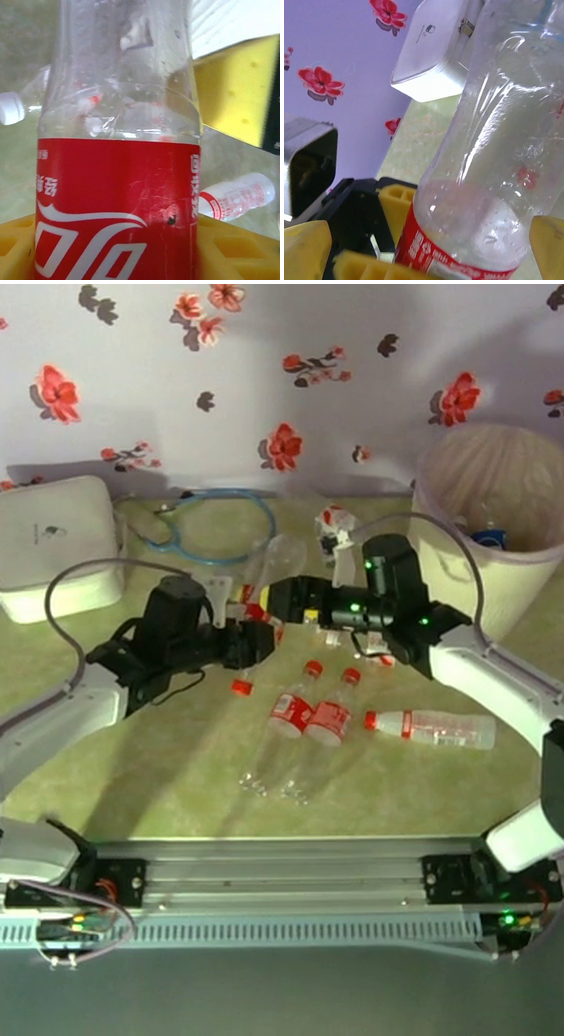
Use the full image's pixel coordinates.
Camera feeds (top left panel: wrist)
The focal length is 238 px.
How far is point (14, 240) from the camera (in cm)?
6.9
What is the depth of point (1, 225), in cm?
7.7
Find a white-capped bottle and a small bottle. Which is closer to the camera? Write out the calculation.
White-capped bottle: pixel (17, 105), depth ≈ 23.0 cm
Small bottle: pixel (237, 199), depth ≈ 33.4 cm
Depths: 23.0 < 33.4
Closer: white-capped bottle
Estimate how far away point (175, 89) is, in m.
0.07
